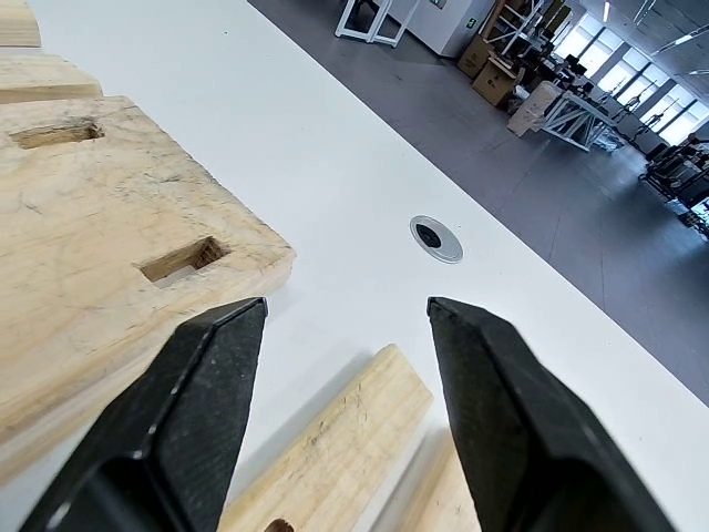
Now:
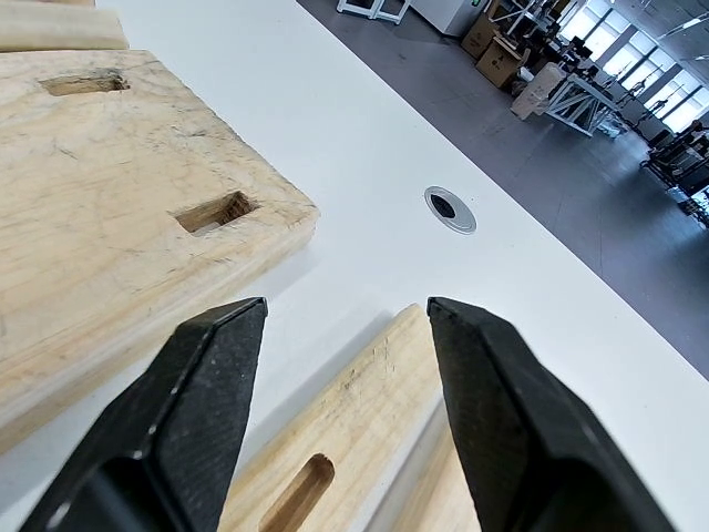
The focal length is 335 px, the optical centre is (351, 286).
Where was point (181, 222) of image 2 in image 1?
[146, 273]
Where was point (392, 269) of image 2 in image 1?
[374, 305]
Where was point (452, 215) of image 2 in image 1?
[438, 245]
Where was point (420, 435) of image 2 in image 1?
[396, 485]
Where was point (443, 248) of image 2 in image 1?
[428, 279]
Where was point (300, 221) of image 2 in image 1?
[274, 263]
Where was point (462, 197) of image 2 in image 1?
[449, 225]
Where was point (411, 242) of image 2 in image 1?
[394, 274]
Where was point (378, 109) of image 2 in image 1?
[365, 139]
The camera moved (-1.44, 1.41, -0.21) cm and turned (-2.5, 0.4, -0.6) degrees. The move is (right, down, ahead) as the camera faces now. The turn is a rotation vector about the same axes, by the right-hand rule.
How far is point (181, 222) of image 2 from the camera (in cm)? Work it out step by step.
Same point in image 1: (146, 273)
Lens distortion: small
Corrected for the turn = (146, 273) rotated by (2.5, -0.4, 0.6) degrees = (142, 256)
Parallax in x = 142 − 181 = -39 px
Pixels from centre = 142 − 351 = -209 px
Depth = (focal length × move right − pixels from centre × move ahead) / parallax = (335 × (-1.44) − (-209) × (-0.21)) / (-39) = (-482.4 − 43.89) / (-39) = -526.29 / (-39) = 13.5 cm
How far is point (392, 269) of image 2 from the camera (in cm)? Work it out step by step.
Same point in image 1: (374, 305)
Lens distortion: small
Corrected for the turn = (374, 305) rotated by (2.5, -0.4, 0.6) degrees = (371, 291)
Parallax in y = 291 − 269 = 22 px
Pixels from centre = 291 − 286 = 5 px
Depth = (focal length × move down − pixels from centre × move ahead) / parallax = (335 × 1.41 − 5 × (-0.21)) / 22 = (472.35 − (-1.05)) / 22 = 473.4 / 22 = 21.5 cm
